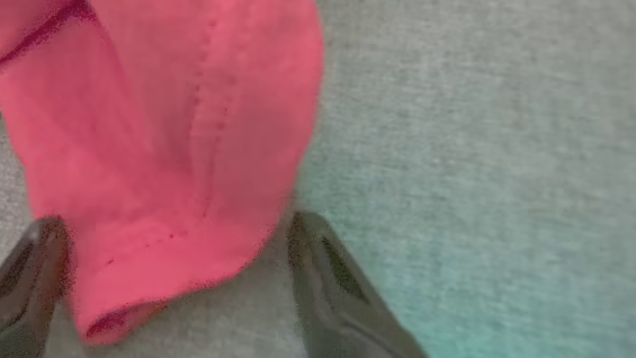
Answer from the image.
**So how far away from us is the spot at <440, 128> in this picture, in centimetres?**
Around 11.9 centimetres

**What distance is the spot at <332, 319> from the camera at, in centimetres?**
Around 8.5 centimetres

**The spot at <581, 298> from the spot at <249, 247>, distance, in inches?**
Around 2.2 inches

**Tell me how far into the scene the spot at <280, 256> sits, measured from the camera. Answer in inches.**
Around 4.0 inches

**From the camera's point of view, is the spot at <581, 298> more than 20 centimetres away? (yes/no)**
No

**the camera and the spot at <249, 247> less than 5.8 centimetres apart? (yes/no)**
No

